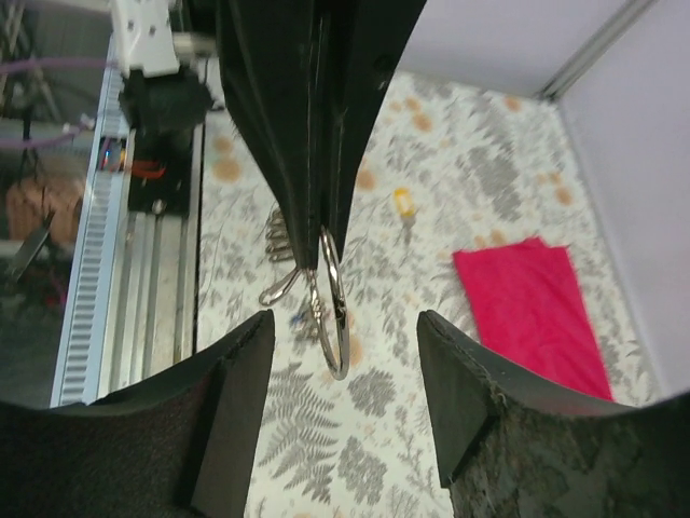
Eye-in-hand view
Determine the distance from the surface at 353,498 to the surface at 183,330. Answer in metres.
0.267 m
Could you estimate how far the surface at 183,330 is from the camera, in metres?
0.478 m
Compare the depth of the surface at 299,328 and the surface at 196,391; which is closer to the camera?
the surface at 196,391
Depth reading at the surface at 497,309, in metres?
0.610 m
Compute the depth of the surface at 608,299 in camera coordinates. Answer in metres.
0.722 m
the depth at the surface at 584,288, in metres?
0.713 m
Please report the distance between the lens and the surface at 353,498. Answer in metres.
0.468 m
